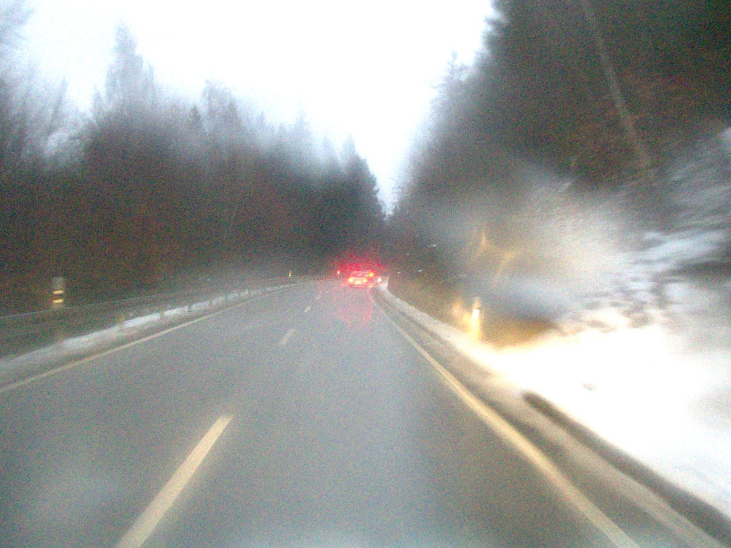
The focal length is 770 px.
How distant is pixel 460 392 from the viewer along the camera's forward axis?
32.6ft

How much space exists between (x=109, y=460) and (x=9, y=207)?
55.8 ft

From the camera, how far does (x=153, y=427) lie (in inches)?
295

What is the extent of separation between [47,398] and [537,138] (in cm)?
2693

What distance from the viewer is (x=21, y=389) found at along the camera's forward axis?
9.69 m

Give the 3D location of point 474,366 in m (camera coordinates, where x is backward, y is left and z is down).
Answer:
(-12.91, -1.82, 1.48)

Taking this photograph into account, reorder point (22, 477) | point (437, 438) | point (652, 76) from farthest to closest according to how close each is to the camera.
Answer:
point (652, 76), point (437, 438), point (22, 477)

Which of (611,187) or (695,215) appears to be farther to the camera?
(611,187)

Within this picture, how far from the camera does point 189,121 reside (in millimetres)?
48947

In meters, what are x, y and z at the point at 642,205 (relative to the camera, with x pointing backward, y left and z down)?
(-18.96, -6.85, -1.60)

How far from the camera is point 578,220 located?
2379 cm

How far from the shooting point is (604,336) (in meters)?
12.5

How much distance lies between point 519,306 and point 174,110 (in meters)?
38.5

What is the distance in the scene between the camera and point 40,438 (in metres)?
6.83

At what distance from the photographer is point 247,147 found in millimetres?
64071

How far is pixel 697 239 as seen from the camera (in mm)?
12928

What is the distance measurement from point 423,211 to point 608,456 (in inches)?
1976

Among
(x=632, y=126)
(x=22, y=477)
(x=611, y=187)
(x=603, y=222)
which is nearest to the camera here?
(x=22, y=477)

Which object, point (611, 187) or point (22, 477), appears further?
point (611, 187)

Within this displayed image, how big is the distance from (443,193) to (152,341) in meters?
38.4

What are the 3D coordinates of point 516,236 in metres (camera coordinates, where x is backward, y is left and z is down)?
(-23.29, -4.57, -1.08)

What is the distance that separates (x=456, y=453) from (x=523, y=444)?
31.2 inches

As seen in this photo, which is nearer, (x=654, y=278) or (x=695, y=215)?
(x=654, y=278)
